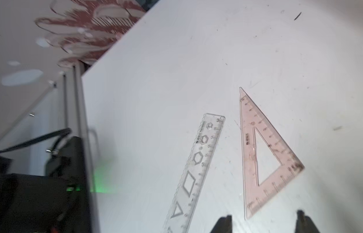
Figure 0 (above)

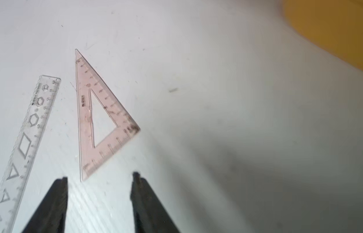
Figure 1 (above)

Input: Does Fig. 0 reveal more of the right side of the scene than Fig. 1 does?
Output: no
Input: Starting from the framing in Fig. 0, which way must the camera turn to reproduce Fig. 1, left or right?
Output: right
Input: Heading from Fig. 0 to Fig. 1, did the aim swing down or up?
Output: down
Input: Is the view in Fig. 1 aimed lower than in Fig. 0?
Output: yes
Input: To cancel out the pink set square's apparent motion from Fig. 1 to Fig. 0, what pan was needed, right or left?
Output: right
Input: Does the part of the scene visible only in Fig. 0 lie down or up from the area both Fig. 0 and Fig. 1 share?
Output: up
